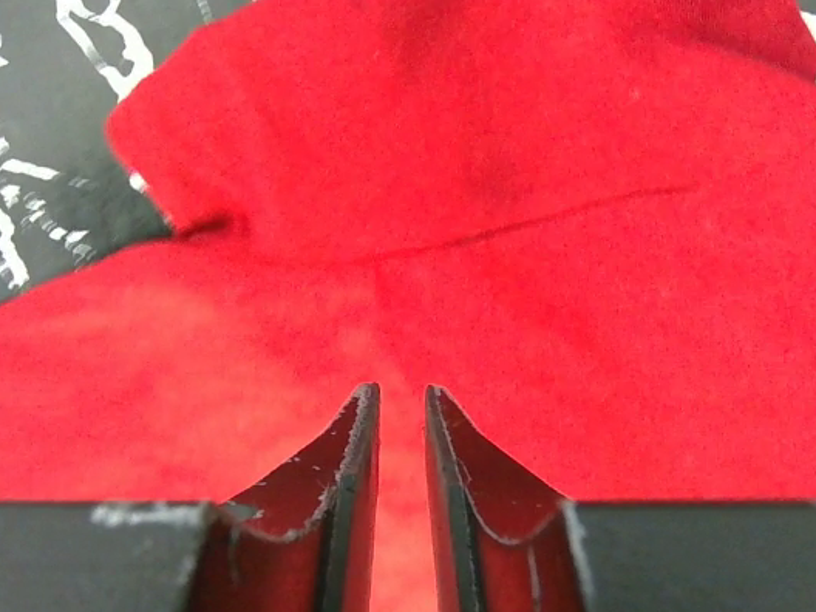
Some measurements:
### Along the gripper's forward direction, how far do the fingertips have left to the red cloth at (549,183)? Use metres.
0.069 m ahead.

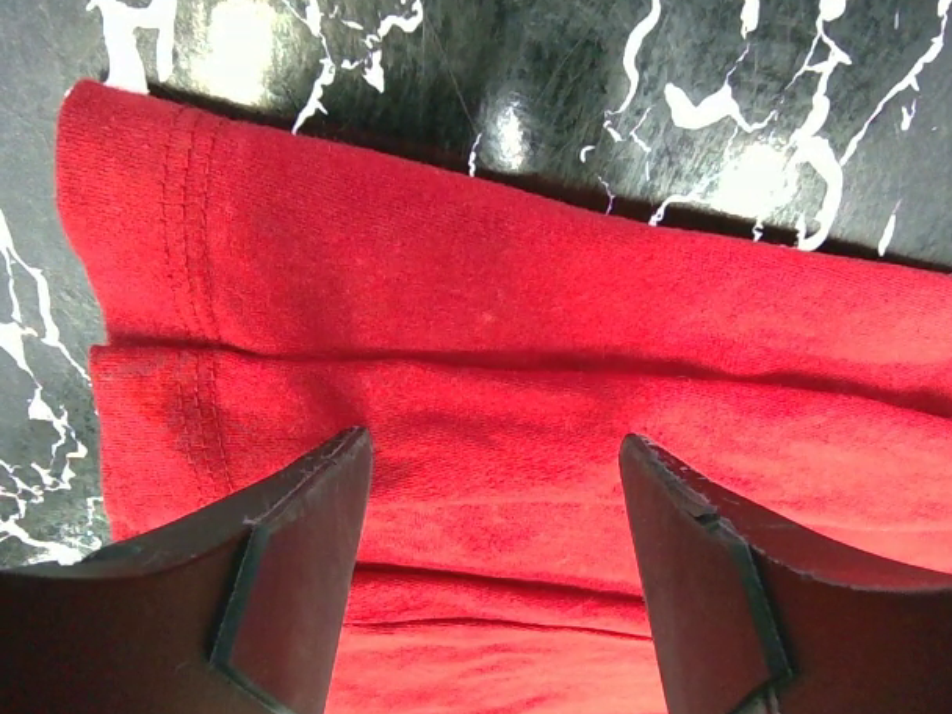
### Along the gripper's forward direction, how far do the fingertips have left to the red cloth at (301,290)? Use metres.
0.011 m ahead.

